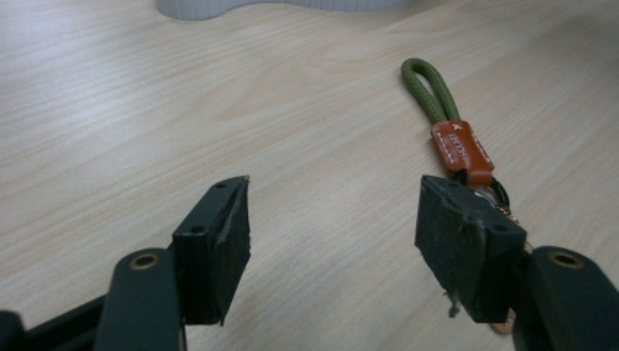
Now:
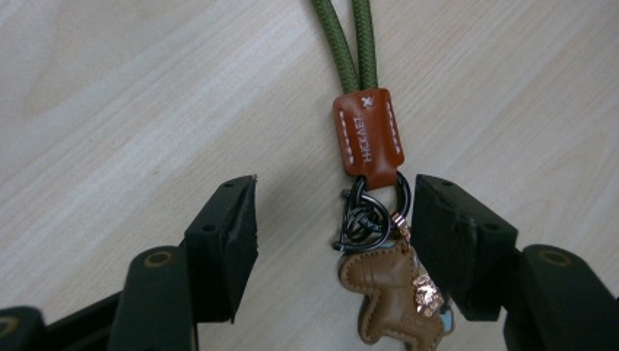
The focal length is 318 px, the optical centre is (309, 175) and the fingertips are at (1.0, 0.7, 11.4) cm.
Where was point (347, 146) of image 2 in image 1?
[446, 154]
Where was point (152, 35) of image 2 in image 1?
[308, 92]
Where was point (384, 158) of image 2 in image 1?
[478, 164]
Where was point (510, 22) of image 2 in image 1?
[550, 109]
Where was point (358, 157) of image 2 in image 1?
[457, 157]
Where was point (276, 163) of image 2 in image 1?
[389, 165]
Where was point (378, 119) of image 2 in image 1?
[467, 138]
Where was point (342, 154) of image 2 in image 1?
[442, 161]
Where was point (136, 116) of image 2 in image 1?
[290, 127]
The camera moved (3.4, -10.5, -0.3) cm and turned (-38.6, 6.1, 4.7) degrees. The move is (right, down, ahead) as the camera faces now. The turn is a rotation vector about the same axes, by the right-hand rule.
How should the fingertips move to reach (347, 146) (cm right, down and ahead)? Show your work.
Same point in image 1: (446, 154)
Lens distortion: small
Corrected for the turn = (446, 154) rotated by (38.6, -6.1, -4.7) degrees = (433, -123)
Shift in y = -123 − 146 = -269 px
Pixels from centre = -123 − 175 = -298 px
Depth = (focal length × move down − pixels from centre × move ahead) / shift = (318 × (-10.5) − (-298) × (-0.3)) / (-269) = (-3339 − 89.4) / (-269) = -3428.4 / (-269) = 12.7 cm
Right of the camera = (x − centre x) × depth / focal length = (347 − 309) × 12.7 / 318 = 1.5 cm
Down from the camera = (y − centre y) × depth / focal length = (146 − 175) × 12.7 / 318 = -1.2 cm
Offset = (right, down, depth) − fingertips = (1.5, -1.2, 12.7) − (1.0, 0.7, 11.4) = (0.5, -1.9, 1.3) cm
Would closing now pinch that exact spot? no
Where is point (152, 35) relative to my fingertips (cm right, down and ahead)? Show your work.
Same point in image 1: (308, 92)
Lens distortion: small
Corrected for the turn = (308, 92) rotated by (38.6, -6.1, -4.7) degrees = (237, -251)
Shift in y = -251 − 35 = -286 px
Pixels from centre = -251 − 175 = -426 px
Depth = (focal length × move down − pixels from centre × move ahead) / shift = (318 × (-10.5) − (-426) × (-0.3)) / (-286) = (-3339 − 127.8) / (-286) = -3466.8 / (-286) = 12.1 cm
Right of the camera = (x − centre x) × depth / focal length = (152 − 309) × 12.1 / 318 = -6.0 cm
Down from the camera = (y − centre y) × depth / focal length = (35 − 175) × 12.1 / 318 = -5.3 cm
Offset = (right, down, depth) − fingertips = (-6.0, -5.3, 12.1) − (1.0, 0.7, 11.4) = (-7.0, -6.0, 0.7) cm
Would closing now pinch that exact spot? no
